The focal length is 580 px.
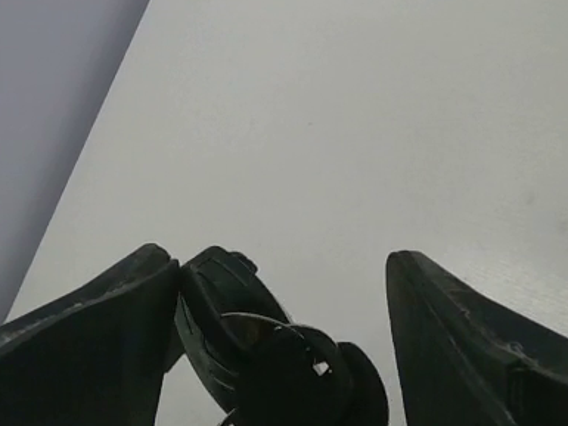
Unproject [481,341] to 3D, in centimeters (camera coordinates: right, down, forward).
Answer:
(2.8, 1.8, 8.3)

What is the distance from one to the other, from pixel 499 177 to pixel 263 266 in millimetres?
224

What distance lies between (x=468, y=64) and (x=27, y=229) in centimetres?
60.8

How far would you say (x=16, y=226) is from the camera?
0.774 m

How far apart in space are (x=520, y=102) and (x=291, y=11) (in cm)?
27.9

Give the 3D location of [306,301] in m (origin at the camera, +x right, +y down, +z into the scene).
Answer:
(0.019, 0.075, 0.500)

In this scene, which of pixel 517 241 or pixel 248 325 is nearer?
pixel 248 325

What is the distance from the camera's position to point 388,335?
44.8cm

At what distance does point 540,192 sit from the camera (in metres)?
0.408

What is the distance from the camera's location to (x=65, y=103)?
77.3 cm

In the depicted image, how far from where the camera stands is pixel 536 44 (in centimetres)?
43.9

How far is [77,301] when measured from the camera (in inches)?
3.91

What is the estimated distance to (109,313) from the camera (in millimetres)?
95

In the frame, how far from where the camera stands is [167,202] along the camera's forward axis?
0.642m

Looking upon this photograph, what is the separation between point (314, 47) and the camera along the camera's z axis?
22.67 inches

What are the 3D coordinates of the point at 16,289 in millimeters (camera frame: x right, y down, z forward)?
(-365, 104, 800)

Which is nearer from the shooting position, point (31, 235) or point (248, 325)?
point (248, 325)

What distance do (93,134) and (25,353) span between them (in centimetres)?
73.6

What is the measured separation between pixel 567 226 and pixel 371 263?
5.93 inches

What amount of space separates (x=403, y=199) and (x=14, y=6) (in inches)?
20.95

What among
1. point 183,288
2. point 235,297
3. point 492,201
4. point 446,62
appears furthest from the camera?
point 446,62

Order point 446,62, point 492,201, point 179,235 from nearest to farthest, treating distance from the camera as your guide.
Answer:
point 492,201 < point 446,62 < point 179,235

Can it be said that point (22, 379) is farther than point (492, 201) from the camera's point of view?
No
